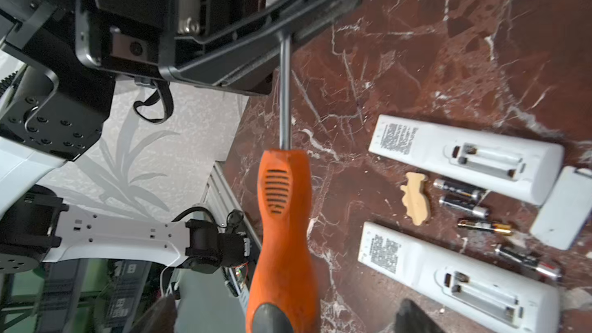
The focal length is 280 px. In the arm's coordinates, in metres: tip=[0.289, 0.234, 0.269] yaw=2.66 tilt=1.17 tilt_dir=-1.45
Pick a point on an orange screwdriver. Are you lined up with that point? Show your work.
Orange screwdriver: at (283, 229)
Spot straight below the gripper: (301, 308)
Error right in the picture: about 0.000 m
Error up in the picture: about 0.026 m
Picture right, in the arm's axes = (cos(yaw), sin(yaw)) = (cos(2.66), sin(2.66)) = (-0.886, 0.463)
Picture up, in the arm's axes = (-sin(yaw), cos(yaw)) = (-0.463, -0.886)
Move = error right * picture right + error up * picture up = 0.000 * (-0.886, 0.463) + 0.026 * (-0.463, -0.886) = (-0.012, -0.023) m
Target = tip + move = (0.289, 0.234) + (-0.012, -0.023) = (0.277, 0.211) m
Length of the move = sqrt((-0.012)^2 + (-0.023)^2) = 0.026 m
Lined up (within 0.02 m)? 0.026 >= 0.02, so no
